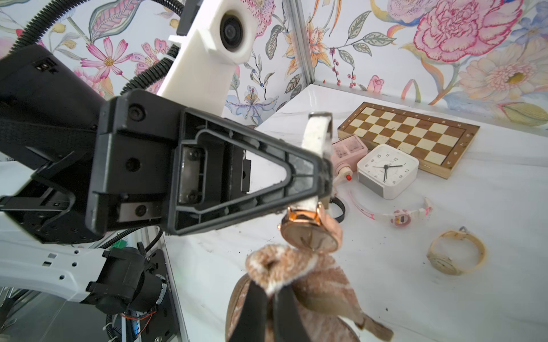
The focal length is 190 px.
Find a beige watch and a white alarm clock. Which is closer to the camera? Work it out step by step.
Beige watch: at (442, 262), depth ~ 28.0 cm
White alarm clock: at (387, 169), depth ~ 38.1 cm
Comparison: 28.0 < 38.1
Answer: beige watch
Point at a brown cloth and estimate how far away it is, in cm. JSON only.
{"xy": [278, 266], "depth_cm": 7.7}
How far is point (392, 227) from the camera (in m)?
0.34
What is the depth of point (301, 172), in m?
0.08
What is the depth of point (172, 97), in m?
0.11
